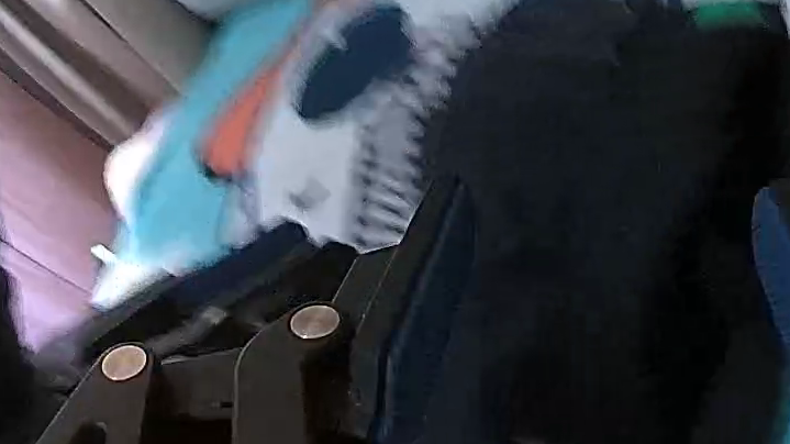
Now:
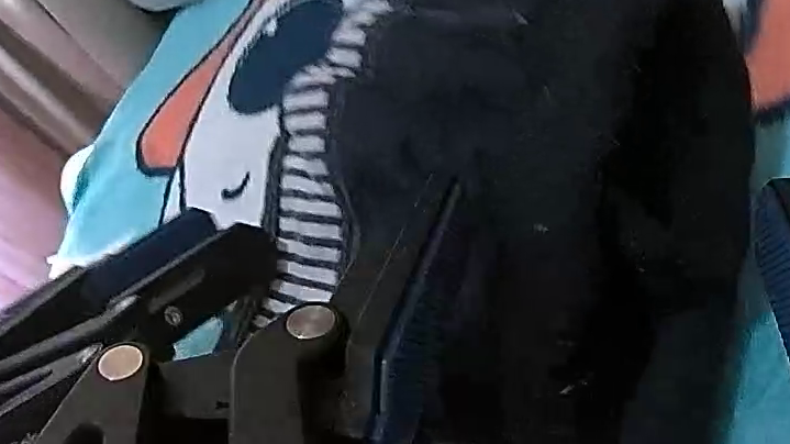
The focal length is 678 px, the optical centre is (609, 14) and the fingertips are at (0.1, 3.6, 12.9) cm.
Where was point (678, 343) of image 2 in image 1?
[748, 346]
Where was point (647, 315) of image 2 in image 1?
[722, 321]
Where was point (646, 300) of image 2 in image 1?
[719, 308]
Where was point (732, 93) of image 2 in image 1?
out of view
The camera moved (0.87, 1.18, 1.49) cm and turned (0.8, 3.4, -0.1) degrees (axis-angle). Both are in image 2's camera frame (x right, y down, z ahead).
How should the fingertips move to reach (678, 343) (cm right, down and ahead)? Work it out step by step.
In image 1: (748, 346)
Lens distortion: too large to triangulate
Depth by eye ≈ 12.0 cm
Right of the camera ≈ 1.3 cm
Down from the camera ≈ 6.4 cm
From the fingertips = (right, down, depth) - fingertips = (1.3, 6.4, 12.0) - (0.1, 3.6, 12.9) = (1.2, 2.8, -0.9) cm
If I closed now, would that point be between the fingertips? no
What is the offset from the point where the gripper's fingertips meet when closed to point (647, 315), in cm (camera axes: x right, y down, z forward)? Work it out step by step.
In image 1: (722, 321)
Lens distortion: too large to triangulate
Depth by eye ≈ 12.0 cm
Right of the camera ≈ 0.7 cm
Down from the camera ≈ 5.7 cm
From the fingertips = (right, down, depth) - fingertips = (0.7, 5.7, 12.0) - (0.1, 3.6, 12.9) = (0.6, 2.1, -0.9) cm
If I closed now, would that point be between the fingertips? maybe
